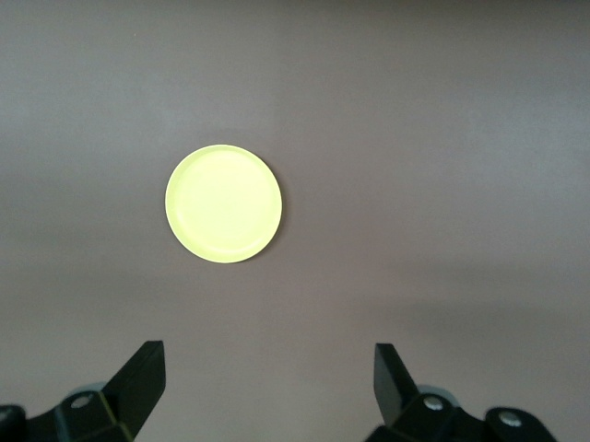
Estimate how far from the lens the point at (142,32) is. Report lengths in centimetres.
54.8 centimetres from the camera.

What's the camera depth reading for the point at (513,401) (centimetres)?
It's 57.3 centimetres away.

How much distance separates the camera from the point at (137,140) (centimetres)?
I'd say 57.0 centimetres.

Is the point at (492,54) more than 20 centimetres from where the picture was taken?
yes

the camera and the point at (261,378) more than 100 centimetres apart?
no

